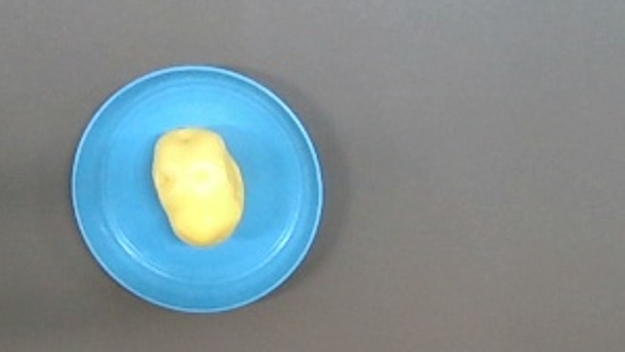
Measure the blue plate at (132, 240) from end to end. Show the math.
True span ≈ 19.6 cm
Edge pixels: (71, 189), (321, 189)
Apparent span = 321 − 71 = 250 px
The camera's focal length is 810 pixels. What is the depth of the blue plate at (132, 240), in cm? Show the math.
Distance from the camera = focal length × true span ÷ apparent span = 810 × 19.6 ÷ 250 = 63.5 cm
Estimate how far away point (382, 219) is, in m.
0.647
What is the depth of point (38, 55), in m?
0.634
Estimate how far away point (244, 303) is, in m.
0.640
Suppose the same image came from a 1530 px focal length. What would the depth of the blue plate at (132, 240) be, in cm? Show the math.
Distance from the camera = focal length × true span ÷ apparent span = 1530 × 19.6 ÷ 250 = 120.0 cm
